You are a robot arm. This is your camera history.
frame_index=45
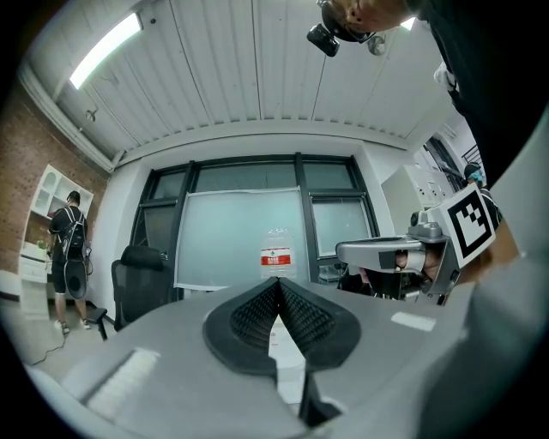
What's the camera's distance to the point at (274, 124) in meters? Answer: 1.50
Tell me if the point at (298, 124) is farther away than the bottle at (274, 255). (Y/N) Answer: Y
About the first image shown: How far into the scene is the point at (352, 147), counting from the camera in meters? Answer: 1.63
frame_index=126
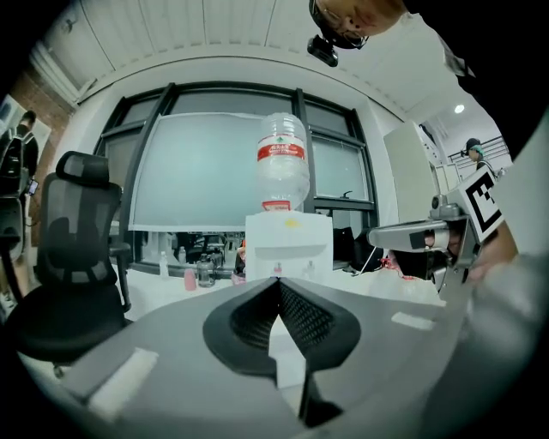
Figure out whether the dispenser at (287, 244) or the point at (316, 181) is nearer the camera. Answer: dispenser at (287, 244)
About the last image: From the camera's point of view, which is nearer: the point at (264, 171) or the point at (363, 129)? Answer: point at (264, 171)
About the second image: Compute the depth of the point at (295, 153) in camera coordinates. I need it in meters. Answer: 0.46
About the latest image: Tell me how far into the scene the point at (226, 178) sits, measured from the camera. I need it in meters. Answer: 1.03
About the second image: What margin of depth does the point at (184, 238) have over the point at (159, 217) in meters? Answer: 0.15
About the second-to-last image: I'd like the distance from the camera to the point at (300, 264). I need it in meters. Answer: 1.34
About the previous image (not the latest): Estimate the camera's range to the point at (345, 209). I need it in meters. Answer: 1.57
